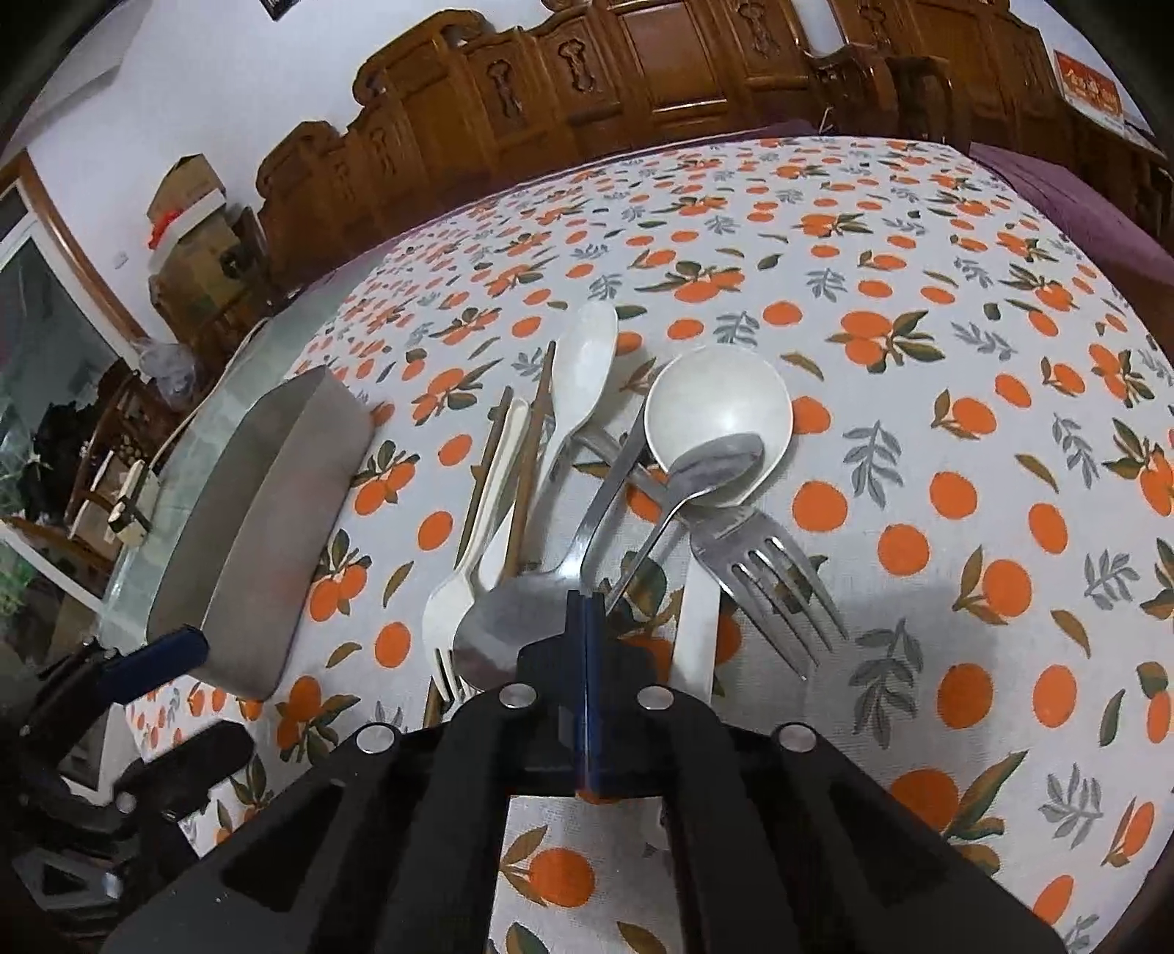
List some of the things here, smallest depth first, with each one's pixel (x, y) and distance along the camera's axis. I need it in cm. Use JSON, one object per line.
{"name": "metal fork", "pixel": [751, 556], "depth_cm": 12.1}
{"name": "metal spoon", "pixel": [524, 610], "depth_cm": 13.3}
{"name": "wooden chopstick", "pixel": [434, 709], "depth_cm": 14.9}
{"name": "white plastic fork", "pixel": [445, 607], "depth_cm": 15.0}
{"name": "metal spoon", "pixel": [712, 464], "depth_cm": 15.0}
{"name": "white ladle", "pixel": [704, 394], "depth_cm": 16.1}
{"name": "wooden chopstick", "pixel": [528, 455], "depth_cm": 19.2}
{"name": "white ladle", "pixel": [584, 354], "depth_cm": 19.3}

